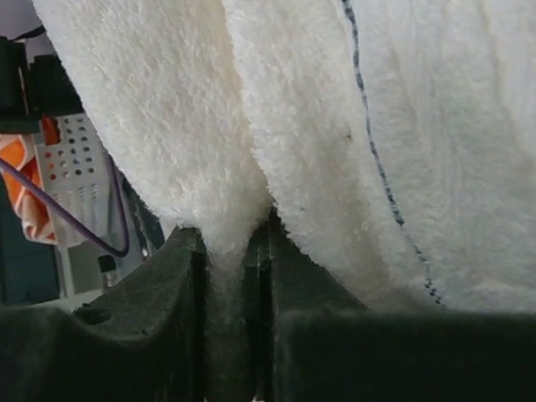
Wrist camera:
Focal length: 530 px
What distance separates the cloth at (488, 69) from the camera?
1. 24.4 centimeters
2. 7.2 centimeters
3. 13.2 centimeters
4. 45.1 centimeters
2. 7.2 centimeters

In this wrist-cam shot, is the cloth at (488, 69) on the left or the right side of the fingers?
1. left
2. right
2. right

